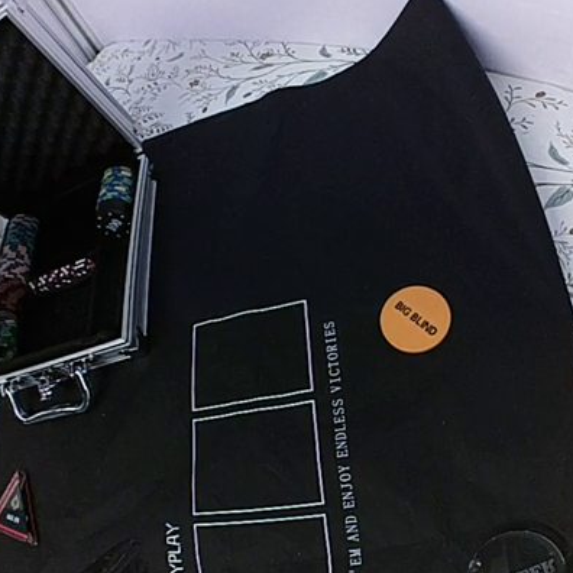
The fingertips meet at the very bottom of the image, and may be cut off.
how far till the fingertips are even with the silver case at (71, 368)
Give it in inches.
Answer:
10
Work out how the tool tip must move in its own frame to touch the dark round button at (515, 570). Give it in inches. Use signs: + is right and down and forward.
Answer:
[4, 6, 4]
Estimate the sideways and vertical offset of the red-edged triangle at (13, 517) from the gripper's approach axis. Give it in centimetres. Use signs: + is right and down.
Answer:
[-30, 22]
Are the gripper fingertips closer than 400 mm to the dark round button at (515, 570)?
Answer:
Yes.
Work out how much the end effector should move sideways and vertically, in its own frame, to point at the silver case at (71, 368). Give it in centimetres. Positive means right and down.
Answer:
[-23, 10]
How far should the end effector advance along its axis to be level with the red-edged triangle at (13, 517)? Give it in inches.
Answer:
7
